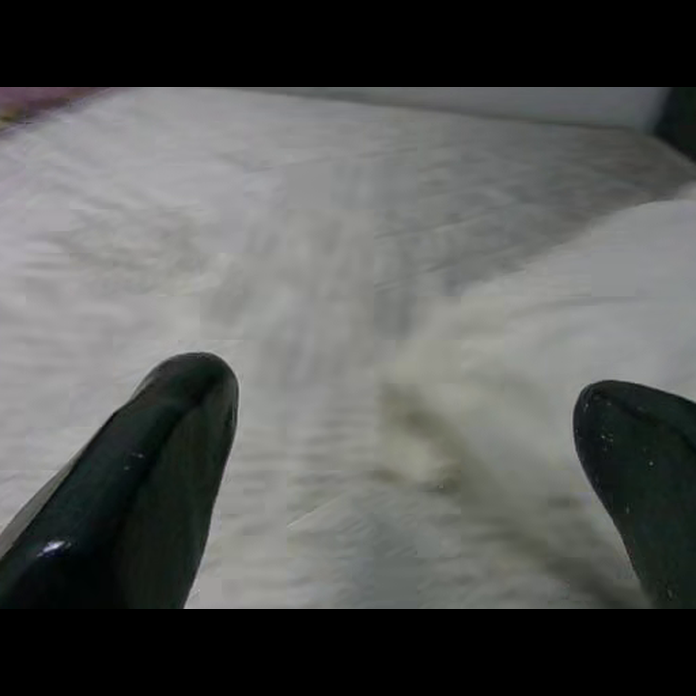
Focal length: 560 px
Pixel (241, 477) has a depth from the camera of 36 cm.
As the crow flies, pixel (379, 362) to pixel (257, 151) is 61 cm.
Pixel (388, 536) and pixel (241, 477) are 10 cm apart.
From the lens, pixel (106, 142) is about 95 cm away.
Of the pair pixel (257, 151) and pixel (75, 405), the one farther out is pixel (257, 151).
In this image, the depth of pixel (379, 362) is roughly 48 cm.
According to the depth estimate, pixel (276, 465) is 38 cm from the camera.
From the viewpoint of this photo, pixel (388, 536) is 33 cm away.
